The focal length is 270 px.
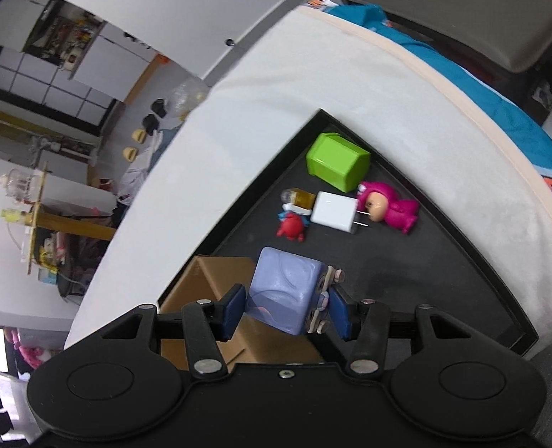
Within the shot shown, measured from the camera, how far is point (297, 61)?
0.354 metres

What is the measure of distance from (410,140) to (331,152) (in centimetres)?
8.8

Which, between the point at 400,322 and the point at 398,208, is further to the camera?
the point at 398,208

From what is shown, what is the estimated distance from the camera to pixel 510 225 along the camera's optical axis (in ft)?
0.559

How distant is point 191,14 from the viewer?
90.3 cm

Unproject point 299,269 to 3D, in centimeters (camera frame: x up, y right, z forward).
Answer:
(-2.2, 1.1, 12.5)

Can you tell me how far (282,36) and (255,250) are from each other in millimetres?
372

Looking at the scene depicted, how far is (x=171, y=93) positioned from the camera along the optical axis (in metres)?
1.163

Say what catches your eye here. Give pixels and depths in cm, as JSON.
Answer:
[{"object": "small amber bottle", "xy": [299, 197], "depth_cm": 28.8}, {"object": "lavender cube-shaped block toy", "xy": [285, 297], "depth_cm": 12.4}, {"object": "shallow black rectangular tray", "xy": [422, 261], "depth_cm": 22.0}, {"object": "magenta-suited doll", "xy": [390, 208], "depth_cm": 22.5}, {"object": "white plug charger", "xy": [335, 212], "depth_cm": 26.4}, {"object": "lime-green plastic block", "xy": [336, 161], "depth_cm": 24.6}]

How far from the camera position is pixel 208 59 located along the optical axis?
114.5 cm

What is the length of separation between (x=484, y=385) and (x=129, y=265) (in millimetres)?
634

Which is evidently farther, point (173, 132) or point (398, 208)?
point (173, 132)

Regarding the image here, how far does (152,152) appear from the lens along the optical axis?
4.707 feet

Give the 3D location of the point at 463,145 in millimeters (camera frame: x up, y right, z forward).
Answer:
(79, 184, 208)

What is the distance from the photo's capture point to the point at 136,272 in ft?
1.684

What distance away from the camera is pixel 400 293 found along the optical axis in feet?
0.738

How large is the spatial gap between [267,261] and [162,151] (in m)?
1.453

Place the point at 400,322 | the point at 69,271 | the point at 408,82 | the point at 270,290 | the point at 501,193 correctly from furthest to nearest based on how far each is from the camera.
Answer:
the point at 69,271
the point at 408,82
the point at 501,193
the point at 270,290
the point at 400,322
